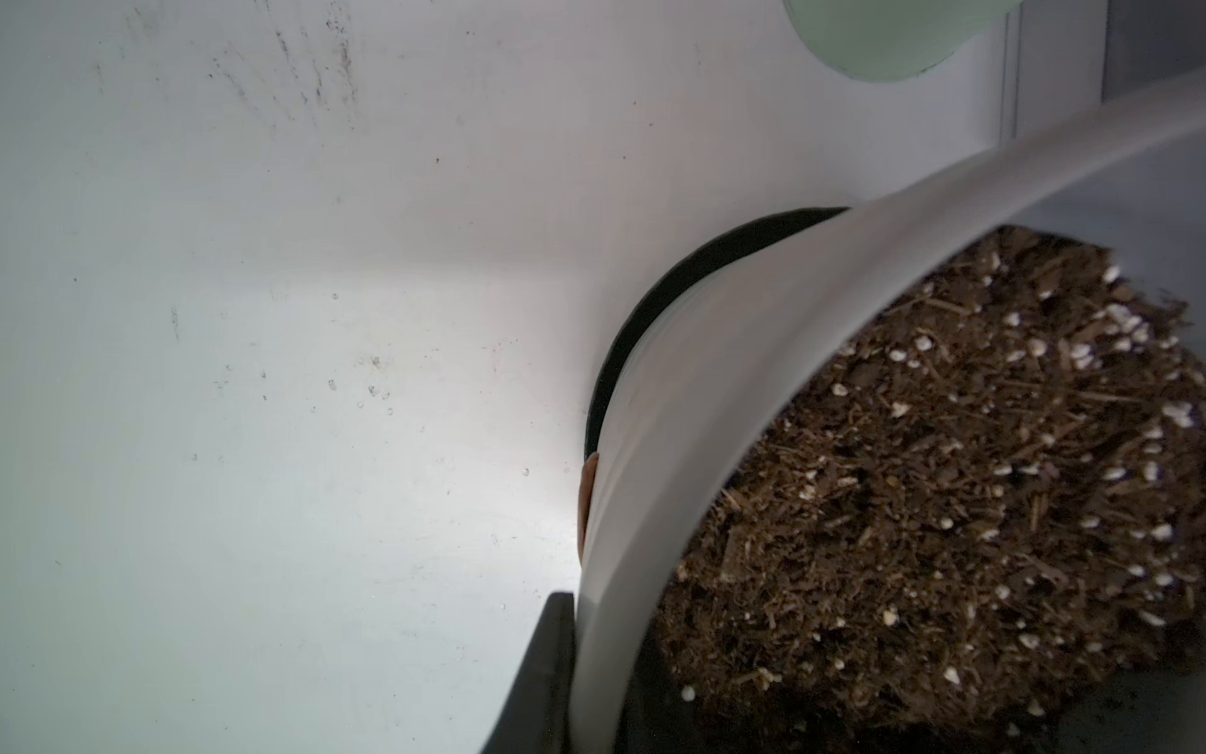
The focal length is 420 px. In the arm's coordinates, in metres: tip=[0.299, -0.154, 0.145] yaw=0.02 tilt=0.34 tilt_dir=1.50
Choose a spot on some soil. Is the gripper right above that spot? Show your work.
Soil: at (944, 553)
Going straight down, the gripper lands at: (597, 610)
Offset right in the image ≈ 0.119 m
Offset up in the image ≈ -0.014 m, ignoring height (the point only appears above the landing spot because of the viewpoint)
Image right, in the arm's axes = (cos(yaw), sin(yaw)) = (cos(0.02), sin(0.02)) = (1.000, 0.020)
Image up, in the arm's axes = (-sin(yaw), cos(yaw)) = (-0.020, 1.000)
Move = offset right × image right + offset up × image up = 0.119 × (1.000, 0.020) + (-0.014) × (-0.020, 1.000) = (0.119, -0.012) m
Target = tip + move = (0.299, -0.154) + (0.119, -0.012) = (0.418, -0.166) m
Distance to move = √(0.119² + (-0.012)²) = 0.120 m
Lined up (within 0.02 m)? 0.120 ≥ 0.02, so no
